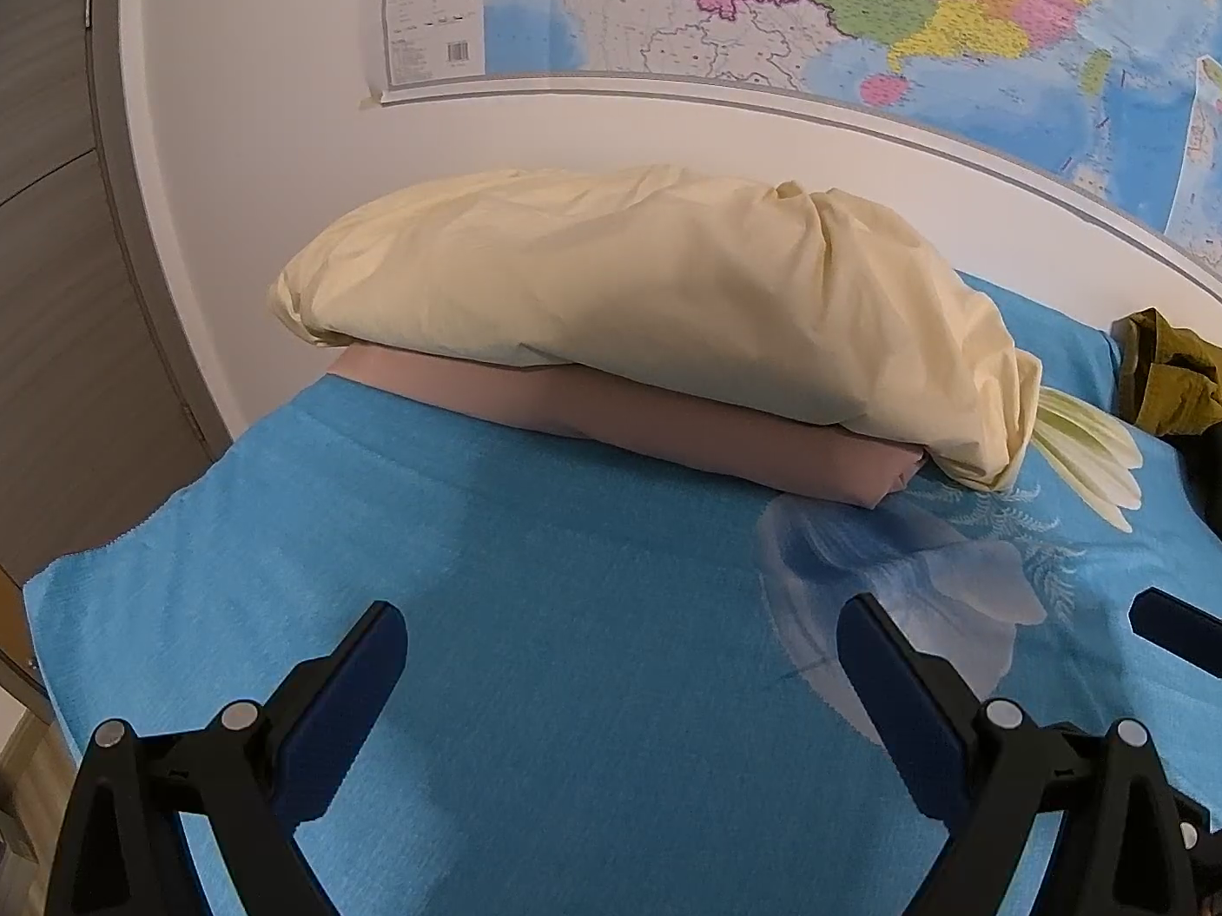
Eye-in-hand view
[request] Depth of the cream garment at pixel (660, 281) from the viewer in cm? Just the number.
[reply] 23.6
[request] Ignore everything else; how wide is the pink garment at pixel (660, 420) in cm? Just the number.
[reply] 3.1
[request] closer one? the bed at pixel (531, 724) / the pink garment at pixel (660, 420)
[reply] bed
[request] Estimate the true distance between the pink garment at pixel (660, 420) and the bed at pixel (531, 724). Give it in cm. Just the number.
[reply] 14.3
